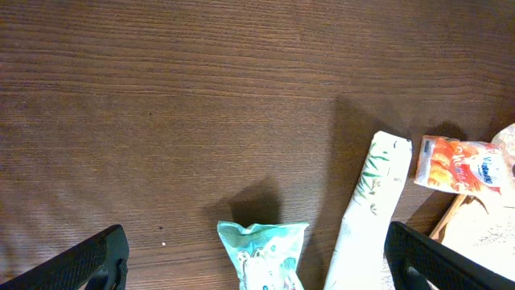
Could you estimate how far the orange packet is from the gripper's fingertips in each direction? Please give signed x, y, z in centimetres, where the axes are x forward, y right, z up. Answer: (16.2, 20.2, 1.1)
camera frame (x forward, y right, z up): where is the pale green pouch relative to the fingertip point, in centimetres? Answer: (13.3, 0.5, -5.4)
